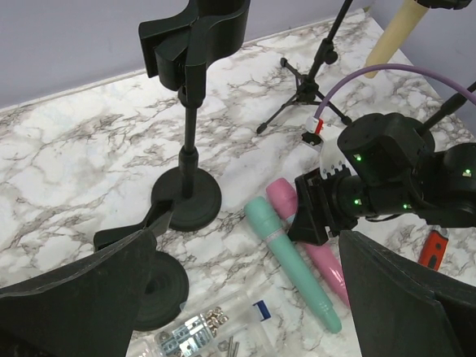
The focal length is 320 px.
Rejecting the object shown higher in the frame, which of the cream microphone at (396, 40) or the pink microphone at (281, 193) would be chosen?
[A] the pink microphone
[B] the cream microphone

A

From the camera's view, which way would the cream microphone at (396, 40) have to be slid to move it away from the gripper, left or right?
[A] right
[B] left

A

An instruction says 'move ___ from the pink microphone at (281, 193) to reach the cream microphone at (396, 40)' in the camera's view. Which word would make it wrong, left or right?
[A] left
[B] right

A

